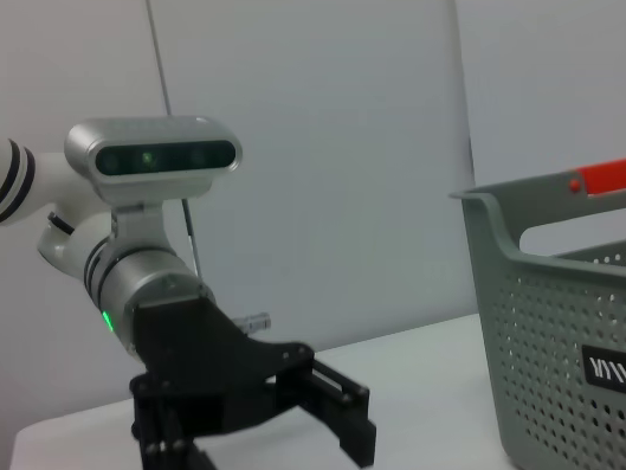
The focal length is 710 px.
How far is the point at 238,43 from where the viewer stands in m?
0.857

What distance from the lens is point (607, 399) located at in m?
0.381

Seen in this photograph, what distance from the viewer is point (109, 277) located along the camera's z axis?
1.471ft

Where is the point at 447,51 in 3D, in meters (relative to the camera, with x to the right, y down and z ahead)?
(0.172, -0.234, 0.925)

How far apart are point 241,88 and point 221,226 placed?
167mm

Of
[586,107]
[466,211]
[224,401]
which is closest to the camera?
[224,401]

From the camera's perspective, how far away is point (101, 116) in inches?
32.31

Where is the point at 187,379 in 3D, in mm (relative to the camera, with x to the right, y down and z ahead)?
(-64, 74, 367)

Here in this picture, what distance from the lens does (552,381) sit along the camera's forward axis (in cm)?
42.7

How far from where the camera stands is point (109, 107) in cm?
82.1

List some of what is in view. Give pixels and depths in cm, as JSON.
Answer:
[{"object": "bin", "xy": [570, 320], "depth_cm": 39.7}]

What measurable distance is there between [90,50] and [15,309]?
0.982ft

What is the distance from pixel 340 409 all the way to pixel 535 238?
551mm

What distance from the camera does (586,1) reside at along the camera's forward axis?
73.4cm

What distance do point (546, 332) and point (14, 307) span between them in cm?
59.9

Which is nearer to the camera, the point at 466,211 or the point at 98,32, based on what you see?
the point at 466,211

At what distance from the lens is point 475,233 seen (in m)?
0.481

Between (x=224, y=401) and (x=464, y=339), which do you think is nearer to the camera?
(x=224, y=401)
